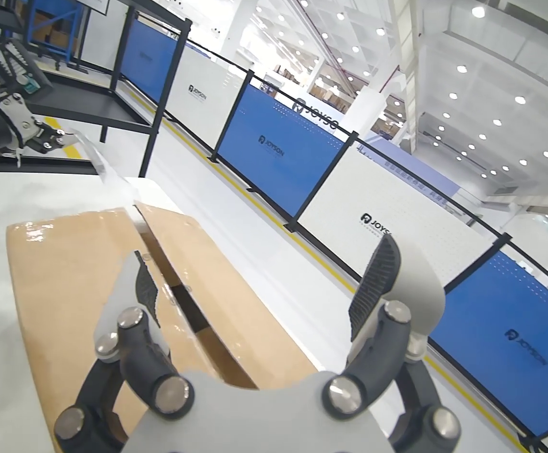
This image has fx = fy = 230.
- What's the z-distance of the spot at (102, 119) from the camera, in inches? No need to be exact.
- Approx. 28 in
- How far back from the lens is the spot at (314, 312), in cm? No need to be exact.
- Approx. 169 cm
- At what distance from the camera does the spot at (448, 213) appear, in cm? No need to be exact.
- Approx. 188 cm
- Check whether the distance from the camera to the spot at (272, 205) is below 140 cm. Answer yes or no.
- No
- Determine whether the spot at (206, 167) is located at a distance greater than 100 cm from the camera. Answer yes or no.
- Yes
